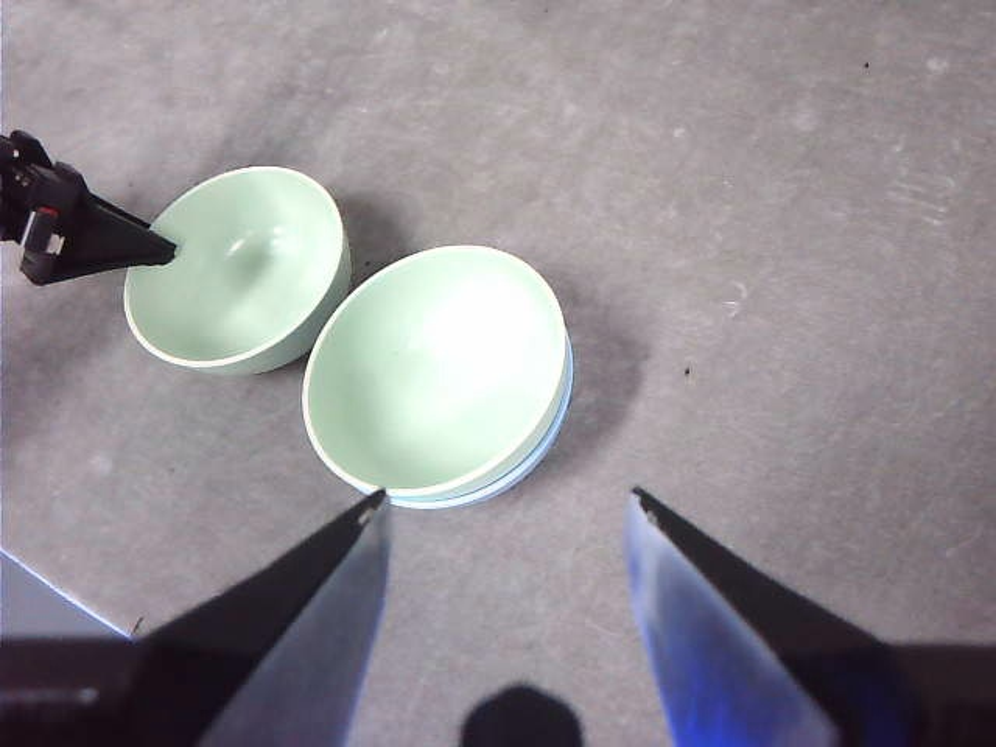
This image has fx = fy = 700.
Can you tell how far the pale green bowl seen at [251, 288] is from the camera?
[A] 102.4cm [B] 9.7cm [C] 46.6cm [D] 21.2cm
C
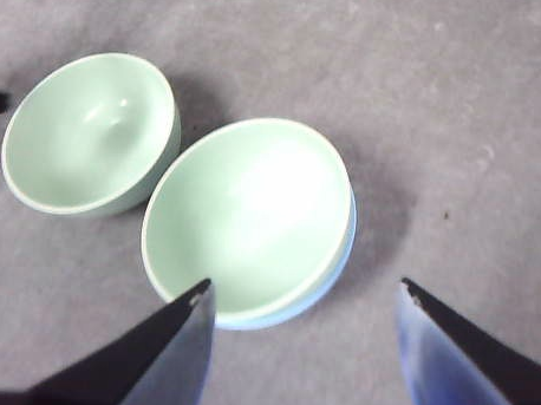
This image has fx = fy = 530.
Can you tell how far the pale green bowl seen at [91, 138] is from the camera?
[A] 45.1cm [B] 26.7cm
A
